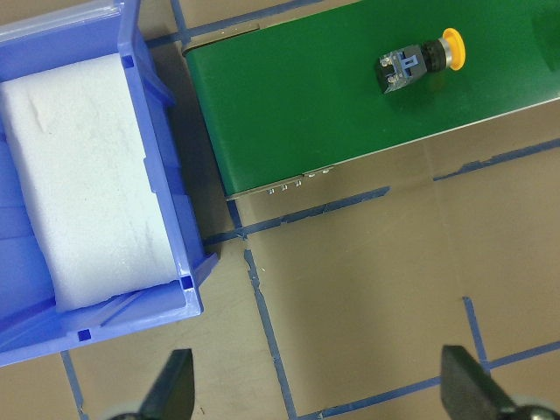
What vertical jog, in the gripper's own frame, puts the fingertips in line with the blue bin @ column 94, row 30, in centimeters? 21.2 cm up
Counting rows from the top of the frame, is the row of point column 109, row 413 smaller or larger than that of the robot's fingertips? larger
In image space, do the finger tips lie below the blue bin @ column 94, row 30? yes
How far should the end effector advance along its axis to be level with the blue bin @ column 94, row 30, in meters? ~0.266 m
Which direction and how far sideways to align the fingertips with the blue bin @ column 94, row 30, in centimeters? 20.1 cm left
